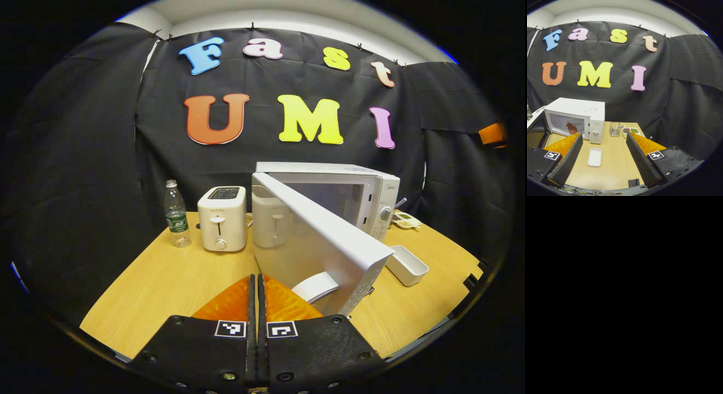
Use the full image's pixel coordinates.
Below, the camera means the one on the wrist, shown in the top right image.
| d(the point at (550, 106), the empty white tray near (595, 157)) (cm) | 48 |
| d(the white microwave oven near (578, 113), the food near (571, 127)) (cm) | 21 |
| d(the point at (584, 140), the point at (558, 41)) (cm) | 121 |
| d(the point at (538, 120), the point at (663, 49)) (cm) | 149 |
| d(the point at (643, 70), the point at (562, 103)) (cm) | 87 |
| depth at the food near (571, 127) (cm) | 52 |
